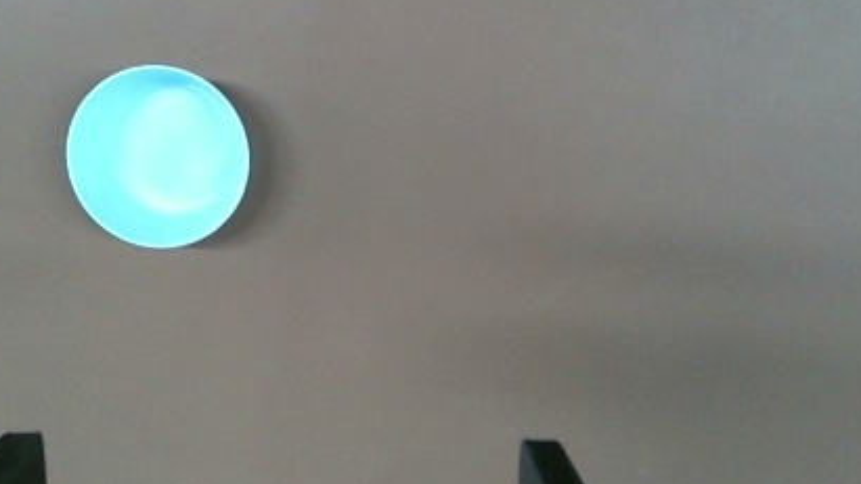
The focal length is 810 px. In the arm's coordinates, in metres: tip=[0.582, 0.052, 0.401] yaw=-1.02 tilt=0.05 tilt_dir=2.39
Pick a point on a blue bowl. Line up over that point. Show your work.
Blue bowl: pixel (158, 158)
Going straight down, the gripper lands at: (351, 172)
Gap right in the image ≈ -0.133 m
Gap up in the image ≈ 0.013 m
Image right, in the arm's axes = (cos(yaw), sin(yaw)) = (cos(-1.02), sin(-1.02)) = (0.523, -0.852)
Image up, in the arm's axes = (-sin(yaw), cos(yaw)) = (0.852, 0.523)
Move = gap right * image right + gap up * image up = -0.133 * (0.523, -0.852) + 0.013 * (0.852, 0.523) = (-0.058, 0.120) m
Target = tip + move = (0.582, 0.052) + (-0.058, 0.120) = (0.524, 0.172) m
Length of the move = sqrt((-0.058)^2 + 0.120^2) = 0.133 m
Lined up before the move (within 0.02 m)? 0.133 >= 0.02, so no
